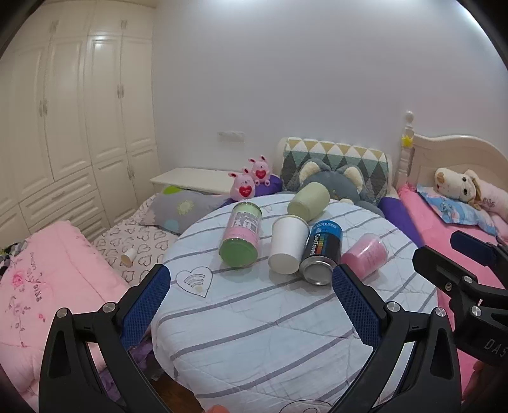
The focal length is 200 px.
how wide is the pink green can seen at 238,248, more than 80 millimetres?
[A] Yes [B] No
[B] No
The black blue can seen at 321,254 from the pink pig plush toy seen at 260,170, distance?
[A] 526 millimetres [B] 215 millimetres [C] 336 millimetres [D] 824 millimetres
[D] 824 millimetres
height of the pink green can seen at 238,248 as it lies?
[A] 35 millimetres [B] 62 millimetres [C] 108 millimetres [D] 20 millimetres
[B] 62 millimetres
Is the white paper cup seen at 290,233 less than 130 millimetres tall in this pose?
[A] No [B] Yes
[B] Yes
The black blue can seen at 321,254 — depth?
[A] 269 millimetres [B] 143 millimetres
[A] 269 millimetres
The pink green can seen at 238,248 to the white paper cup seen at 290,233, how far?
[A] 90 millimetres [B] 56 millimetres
[A] 90 millimetres
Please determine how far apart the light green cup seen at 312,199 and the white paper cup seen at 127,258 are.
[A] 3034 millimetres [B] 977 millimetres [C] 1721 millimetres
[B] 977 millimetres
